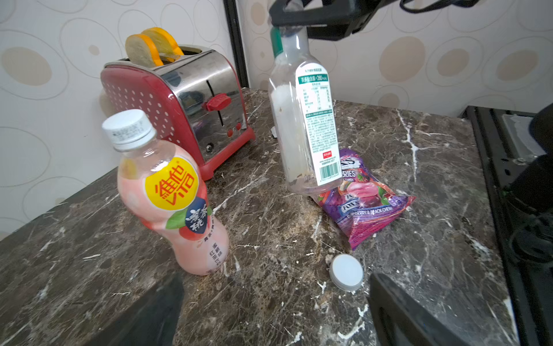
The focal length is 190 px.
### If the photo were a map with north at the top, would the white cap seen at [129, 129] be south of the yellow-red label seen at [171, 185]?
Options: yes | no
no

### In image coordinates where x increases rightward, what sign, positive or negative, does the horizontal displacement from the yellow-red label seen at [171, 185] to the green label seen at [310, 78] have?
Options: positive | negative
positive

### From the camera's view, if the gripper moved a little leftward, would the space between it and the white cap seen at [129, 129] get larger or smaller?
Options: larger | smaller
smaller

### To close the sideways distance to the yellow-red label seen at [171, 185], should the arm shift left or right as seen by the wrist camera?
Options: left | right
left

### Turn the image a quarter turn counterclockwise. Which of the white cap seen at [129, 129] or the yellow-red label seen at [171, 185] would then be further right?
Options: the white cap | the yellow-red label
the yellow-red label

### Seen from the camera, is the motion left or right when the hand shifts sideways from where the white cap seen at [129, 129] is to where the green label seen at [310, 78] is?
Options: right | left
right

